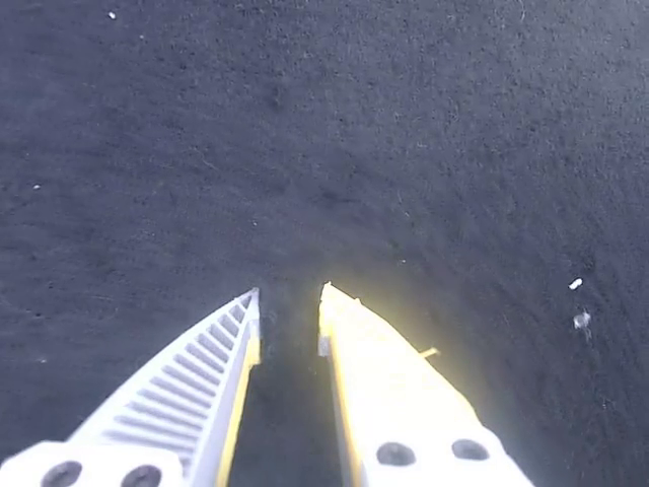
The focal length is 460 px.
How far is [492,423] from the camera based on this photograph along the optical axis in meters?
0.18

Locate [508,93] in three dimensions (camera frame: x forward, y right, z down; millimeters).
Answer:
(205, 87, -63)

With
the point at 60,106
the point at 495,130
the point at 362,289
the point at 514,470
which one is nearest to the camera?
the point at 514,470

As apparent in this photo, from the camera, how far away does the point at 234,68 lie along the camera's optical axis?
0.547 feet

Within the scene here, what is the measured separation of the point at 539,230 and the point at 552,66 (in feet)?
0.27

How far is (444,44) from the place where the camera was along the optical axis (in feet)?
0.65

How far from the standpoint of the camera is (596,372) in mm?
202

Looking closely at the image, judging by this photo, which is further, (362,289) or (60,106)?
(362,289)

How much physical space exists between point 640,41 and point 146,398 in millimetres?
299

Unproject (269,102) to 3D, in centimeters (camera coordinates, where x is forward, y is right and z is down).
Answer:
(16.9, -1.6, -4.9)

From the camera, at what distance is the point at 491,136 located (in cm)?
19.9

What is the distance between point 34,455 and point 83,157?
0.331ft

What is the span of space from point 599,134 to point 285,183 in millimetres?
159

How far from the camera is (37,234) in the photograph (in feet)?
0.46

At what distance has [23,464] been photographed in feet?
0.22

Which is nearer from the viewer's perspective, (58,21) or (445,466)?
(445,466)

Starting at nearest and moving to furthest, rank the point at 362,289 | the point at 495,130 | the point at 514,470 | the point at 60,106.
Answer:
the point at 514,470
the point at 60,106
the point at 362,289
the point at 495,130

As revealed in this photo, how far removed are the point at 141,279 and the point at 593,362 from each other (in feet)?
0.62

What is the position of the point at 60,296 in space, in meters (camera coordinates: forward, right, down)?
(0.138, -0.075, 0.018)

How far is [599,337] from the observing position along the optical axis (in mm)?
205

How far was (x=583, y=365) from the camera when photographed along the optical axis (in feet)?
0.66

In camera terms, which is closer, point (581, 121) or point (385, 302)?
point (385, 302)

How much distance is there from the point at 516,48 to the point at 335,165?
10.9 centimetres
